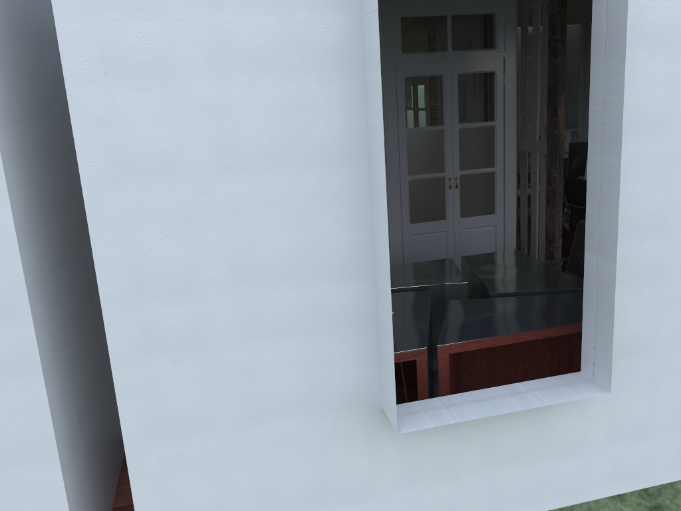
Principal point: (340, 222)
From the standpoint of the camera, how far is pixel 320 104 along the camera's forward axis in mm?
2176

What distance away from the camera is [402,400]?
385 centimetres

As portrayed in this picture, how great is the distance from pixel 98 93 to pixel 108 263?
1.96ft

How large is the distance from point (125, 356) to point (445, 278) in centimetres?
248

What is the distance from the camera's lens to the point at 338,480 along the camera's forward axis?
2522 mm

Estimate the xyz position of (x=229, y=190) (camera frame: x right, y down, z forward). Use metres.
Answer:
(-0.41, -0.12, 2.17)

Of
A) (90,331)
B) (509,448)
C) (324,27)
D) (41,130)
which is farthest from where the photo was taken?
(90,331)

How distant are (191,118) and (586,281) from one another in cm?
179

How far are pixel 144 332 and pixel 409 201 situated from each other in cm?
355

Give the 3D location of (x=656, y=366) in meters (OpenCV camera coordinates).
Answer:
(1.49, 0.68, 2.78)

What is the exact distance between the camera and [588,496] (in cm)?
285

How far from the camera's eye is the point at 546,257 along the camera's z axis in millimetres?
5714

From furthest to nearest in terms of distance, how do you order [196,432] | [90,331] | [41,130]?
1. [90,331]
2. [41,130]
3. [196,432]

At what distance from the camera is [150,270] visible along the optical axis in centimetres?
216

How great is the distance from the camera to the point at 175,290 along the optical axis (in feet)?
7.21

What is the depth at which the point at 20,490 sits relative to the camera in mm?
2224

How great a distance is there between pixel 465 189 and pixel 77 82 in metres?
4.10

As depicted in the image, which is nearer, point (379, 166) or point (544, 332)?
point (379, 166)

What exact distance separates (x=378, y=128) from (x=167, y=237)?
2.83ft

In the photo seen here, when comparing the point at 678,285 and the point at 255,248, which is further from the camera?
the point at 678,285

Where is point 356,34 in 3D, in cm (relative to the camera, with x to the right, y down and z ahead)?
(6, -69, 215)

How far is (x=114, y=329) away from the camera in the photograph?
85.7 inches

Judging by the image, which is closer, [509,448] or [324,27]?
[324,27]
